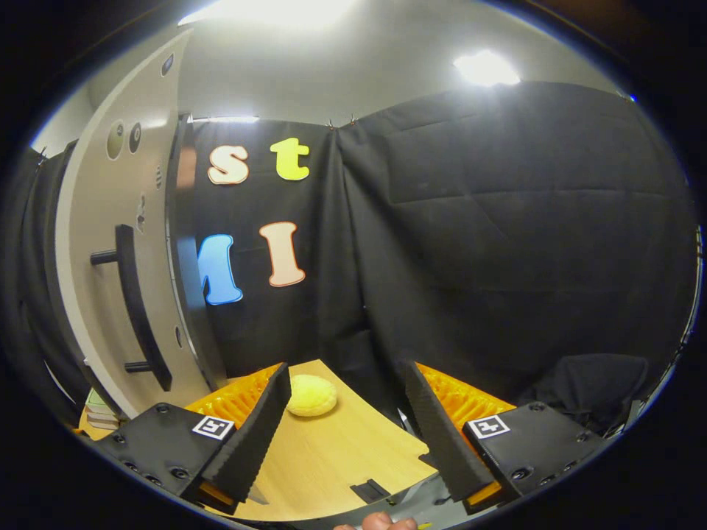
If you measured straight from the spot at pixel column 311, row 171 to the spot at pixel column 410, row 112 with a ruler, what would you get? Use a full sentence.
The straight-line distance between the spot at pixel column 311, row 171 and the spot at pixel column 410, row 112 is 58.4 cm.

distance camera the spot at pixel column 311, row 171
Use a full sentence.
The estimated depth of the spot at pixel column 311, row 171 from the camera is 108.7 cm.

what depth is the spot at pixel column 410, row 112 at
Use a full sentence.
From where the picture was taken, the spot at pixel column 410, row 112 is about 81.1 cm away.

